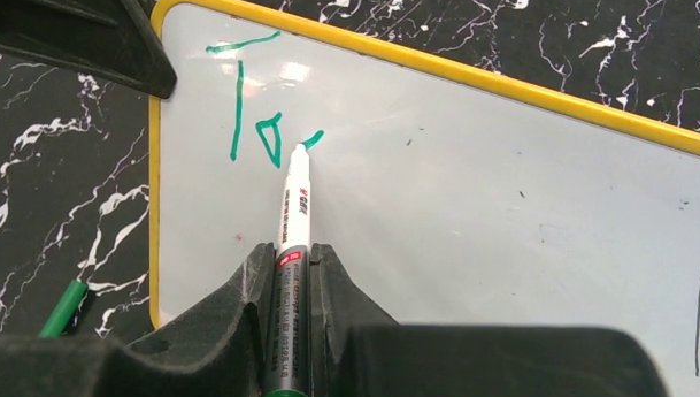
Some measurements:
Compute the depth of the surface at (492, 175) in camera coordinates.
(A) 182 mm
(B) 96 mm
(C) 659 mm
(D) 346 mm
A
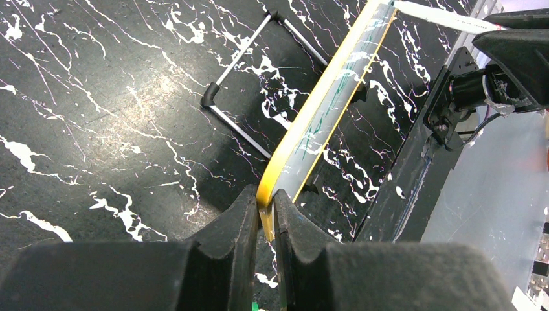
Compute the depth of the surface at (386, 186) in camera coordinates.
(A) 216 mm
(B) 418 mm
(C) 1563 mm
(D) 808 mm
B
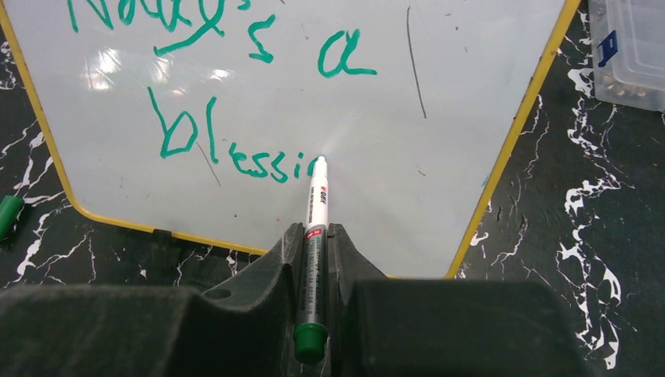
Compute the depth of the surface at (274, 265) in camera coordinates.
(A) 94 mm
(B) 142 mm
A
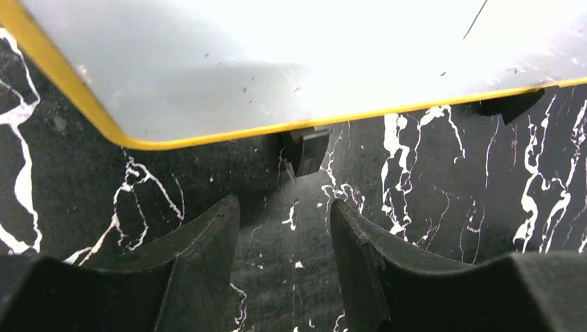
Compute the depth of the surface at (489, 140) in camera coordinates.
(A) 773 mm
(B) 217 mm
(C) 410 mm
B
